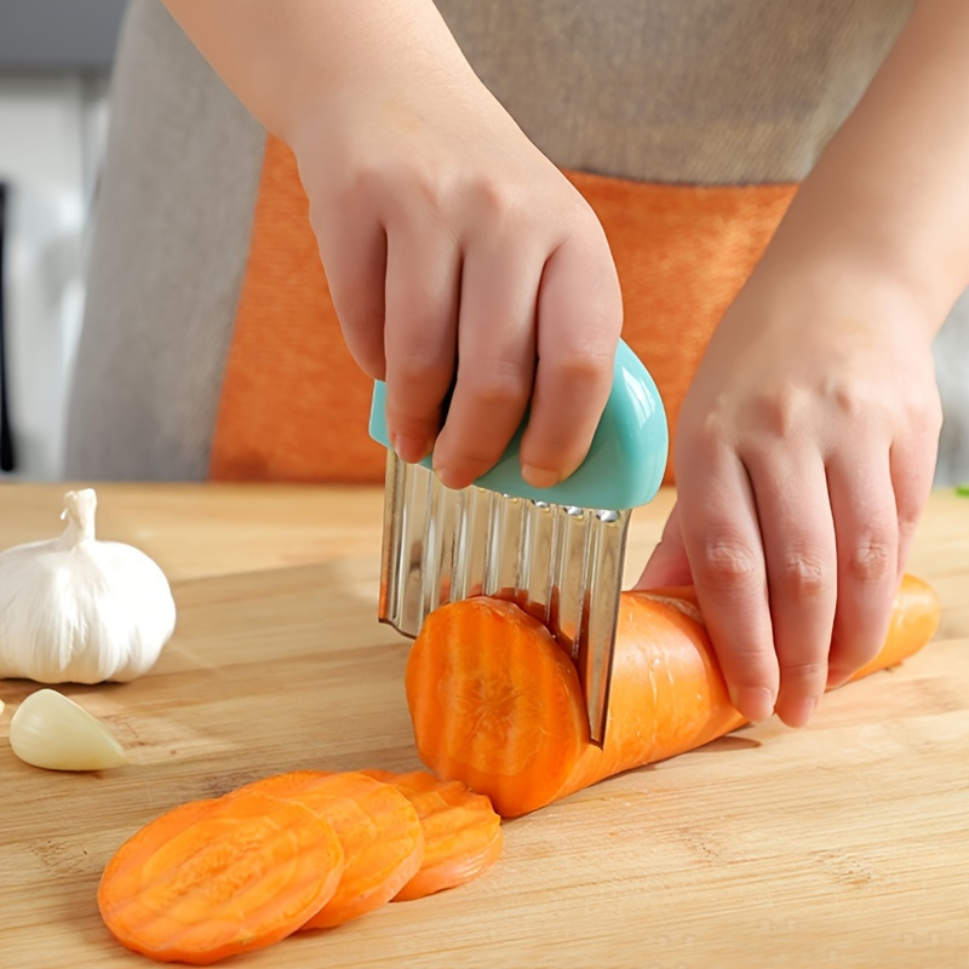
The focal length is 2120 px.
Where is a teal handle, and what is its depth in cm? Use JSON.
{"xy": [607, 457], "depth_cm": 53.5}
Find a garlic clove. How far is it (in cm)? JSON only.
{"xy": [62, 735], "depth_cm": 59.7}
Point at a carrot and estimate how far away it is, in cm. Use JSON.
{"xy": [540, 706], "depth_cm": 58.3}
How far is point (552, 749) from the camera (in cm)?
57.9
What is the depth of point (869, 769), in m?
0.62
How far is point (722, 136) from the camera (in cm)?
83.0
